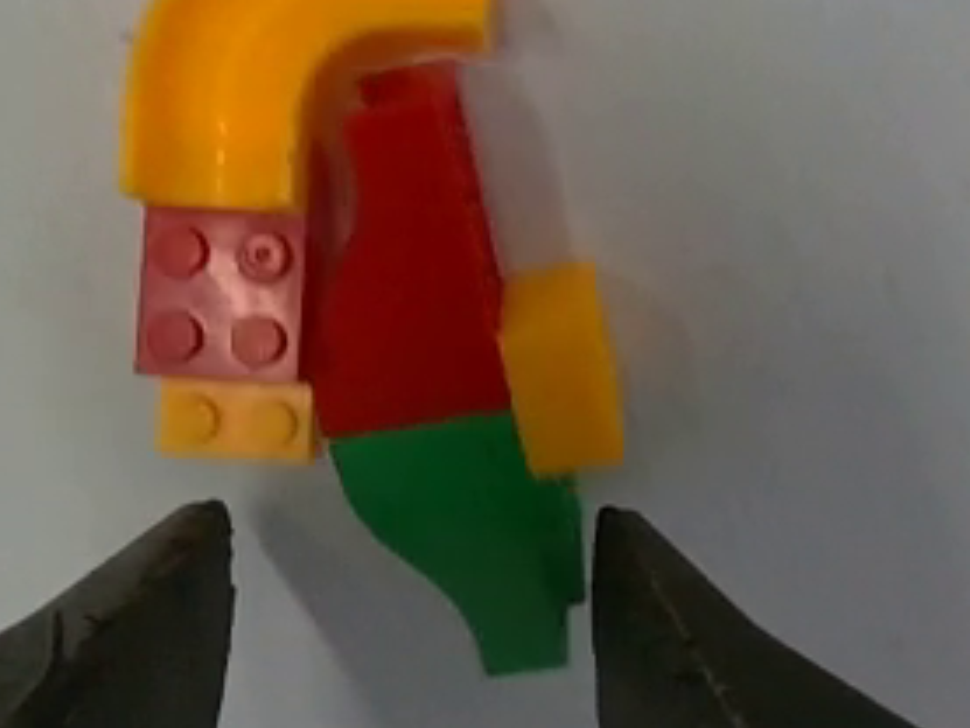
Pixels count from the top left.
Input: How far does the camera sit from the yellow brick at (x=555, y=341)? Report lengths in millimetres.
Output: roughly 134 mm
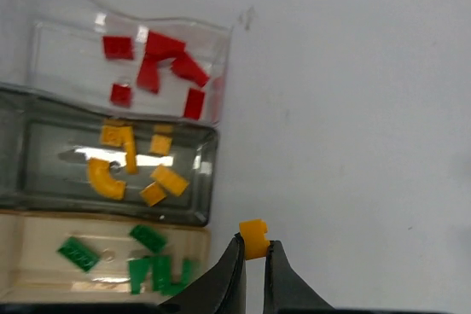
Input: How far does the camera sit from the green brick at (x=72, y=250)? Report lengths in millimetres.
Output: roughly 287 mm
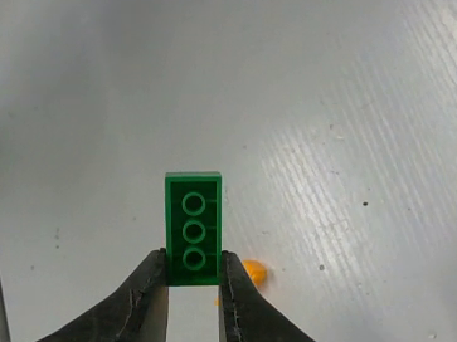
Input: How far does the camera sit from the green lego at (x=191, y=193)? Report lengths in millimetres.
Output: roughly 139 mm
